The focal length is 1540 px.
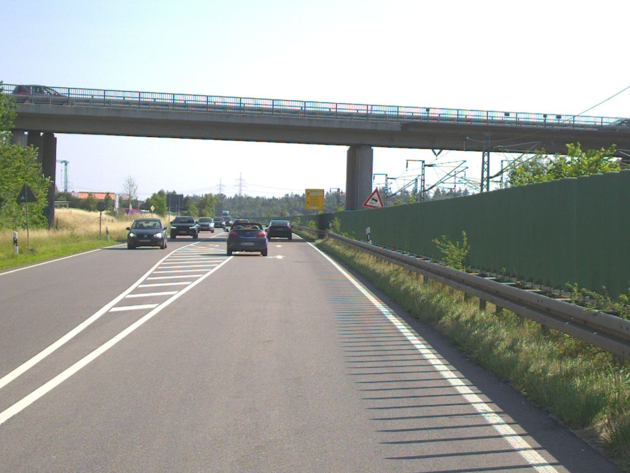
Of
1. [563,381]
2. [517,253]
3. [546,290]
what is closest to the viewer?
[563,381]

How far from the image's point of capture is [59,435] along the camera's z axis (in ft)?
35.7

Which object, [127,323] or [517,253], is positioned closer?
[517,253]

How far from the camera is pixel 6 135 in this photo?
2548 inches

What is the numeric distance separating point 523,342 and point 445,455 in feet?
28.8

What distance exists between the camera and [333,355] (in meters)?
17.7

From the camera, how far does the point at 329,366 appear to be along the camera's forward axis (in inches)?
647

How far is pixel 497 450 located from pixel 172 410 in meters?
3.20

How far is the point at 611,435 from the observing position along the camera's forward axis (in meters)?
10.9

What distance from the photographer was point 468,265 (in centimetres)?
2556

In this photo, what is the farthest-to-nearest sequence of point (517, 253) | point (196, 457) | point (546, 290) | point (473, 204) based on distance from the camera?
point (473, 204) > point (517, 253) > point (546, 290) > point (196, 457)

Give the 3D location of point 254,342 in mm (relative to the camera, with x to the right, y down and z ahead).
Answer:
(-760, 1327, 19305)

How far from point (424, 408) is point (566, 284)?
4655 mm

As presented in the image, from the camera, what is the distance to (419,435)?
11.2 meters

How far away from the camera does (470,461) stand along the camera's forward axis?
32.7 feet

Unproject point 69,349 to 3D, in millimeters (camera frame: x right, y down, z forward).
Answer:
(-2875, 1315, 18032)

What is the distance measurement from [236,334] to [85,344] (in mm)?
2649

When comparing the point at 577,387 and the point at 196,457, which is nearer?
the point at 196,457

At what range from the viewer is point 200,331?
2092 cm

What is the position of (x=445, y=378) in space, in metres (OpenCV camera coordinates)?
(1.30, 1.40, 15.29)

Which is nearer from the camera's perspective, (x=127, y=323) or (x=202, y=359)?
(x=202, y=359)

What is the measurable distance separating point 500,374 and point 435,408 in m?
3.31

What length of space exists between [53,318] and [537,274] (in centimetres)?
794
